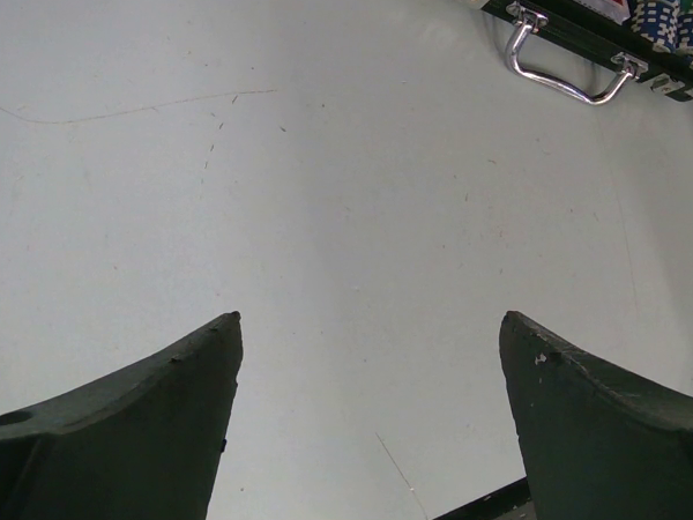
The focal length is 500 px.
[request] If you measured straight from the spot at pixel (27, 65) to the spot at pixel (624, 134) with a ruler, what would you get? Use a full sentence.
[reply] The actual distance between the spot at pixel (27, 65) and the spot at pixel (624, 134) is close to 17.5 inches.
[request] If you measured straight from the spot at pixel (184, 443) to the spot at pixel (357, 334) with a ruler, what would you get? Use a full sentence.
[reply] The actual distance between the spot at pixel (184, 443) and the spot at pixel (357, 334) is close to 9.2 inches.
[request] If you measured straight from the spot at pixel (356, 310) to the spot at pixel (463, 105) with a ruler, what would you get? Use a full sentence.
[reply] The actual distance between the spot at pixel (356, 310) and the spot at pixel (463, 105) is close to 6.9 inches.
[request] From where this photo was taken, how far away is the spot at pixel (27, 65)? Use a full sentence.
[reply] From the lens, the spot at pixel (27, 65) is about 11.1 inches away.
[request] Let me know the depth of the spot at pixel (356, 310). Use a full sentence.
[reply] The depth at the spot at pixel (356, 310) is 13.2 inches.
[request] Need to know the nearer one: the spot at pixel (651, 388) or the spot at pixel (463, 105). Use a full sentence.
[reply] The nearer to the camera, of the spot at pixel (651, 388) and the spot at pixel (463, 105), is the spot at pixel (651, 388).
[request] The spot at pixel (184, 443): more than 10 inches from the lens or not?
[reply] No
